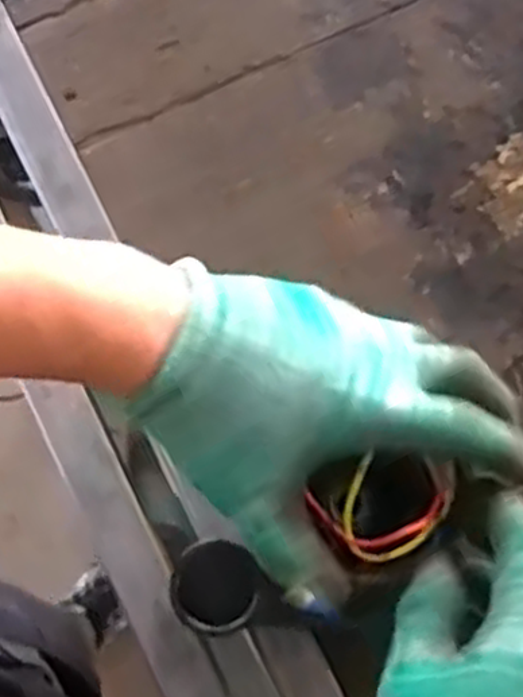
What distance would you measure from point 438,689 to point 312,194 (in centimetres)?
38.6

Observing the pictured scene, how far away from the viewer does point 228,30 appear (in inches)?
26.73

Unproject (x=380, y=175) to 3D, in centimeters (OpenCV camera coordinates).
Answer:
(8.2, -11.8, 64.9)

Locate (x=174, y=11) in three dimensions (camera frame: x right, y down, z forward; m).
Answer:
(-0.061, -0.239, 0.683)

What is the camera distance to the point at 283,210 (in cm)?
64.0

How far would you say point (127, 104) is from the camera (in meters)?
0.66

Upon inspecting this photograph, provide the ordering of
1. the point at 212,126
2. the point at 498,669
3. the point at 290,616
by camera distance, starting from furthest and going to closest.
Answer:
the point at 212,126
the point at 290,616
the point at 498,669

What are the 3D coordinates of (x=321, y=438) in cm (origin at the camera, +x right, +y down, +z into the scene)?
(2.4, 3.6, 37.4)

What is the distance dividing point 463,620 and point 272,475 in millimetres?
94

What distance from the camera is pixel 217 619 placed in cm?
54.1

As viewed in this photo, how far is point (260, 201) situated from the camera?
64.4cm

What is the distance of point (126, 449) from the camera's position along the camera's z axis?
1.26m

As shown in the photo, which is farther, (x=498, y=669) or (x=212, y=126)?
(x=212, y=126)

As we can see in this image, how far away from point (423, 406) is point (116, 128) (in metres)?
0.37

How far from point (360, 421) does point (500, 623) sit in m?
0.09

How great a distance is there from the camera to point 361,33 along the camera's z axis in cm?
67.8

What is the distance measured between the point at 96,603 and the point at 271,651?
28.66 inches

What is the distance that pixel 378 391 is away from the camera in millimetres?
374

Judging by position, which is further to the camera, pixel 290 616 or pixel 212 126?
pixel 212 126

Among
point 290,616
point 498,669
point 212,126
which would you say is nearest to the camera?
point 498,669

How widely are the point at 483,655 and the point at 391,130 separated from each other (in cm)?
41.5

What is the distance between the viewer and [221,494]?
1.226 ft
